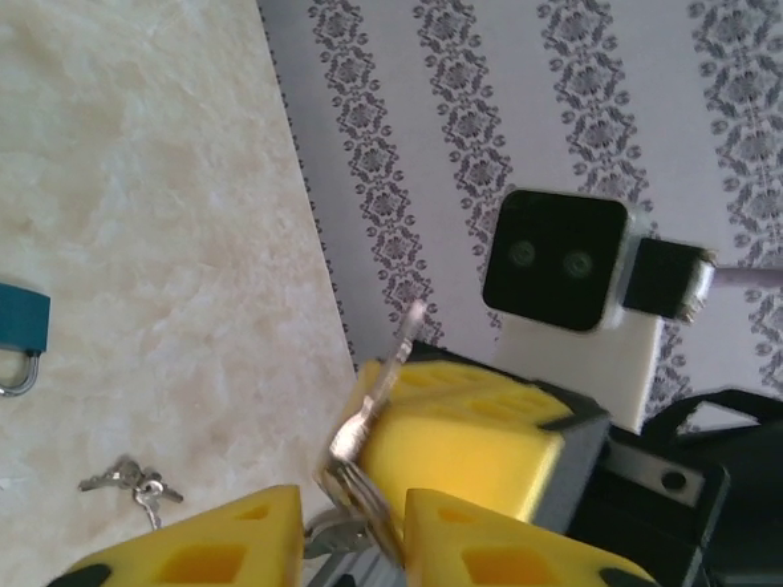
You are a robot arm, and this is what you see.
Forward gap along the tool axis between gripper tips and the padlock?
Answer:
about 0.194 m
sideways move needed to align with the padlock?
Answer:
left: 0.194 m
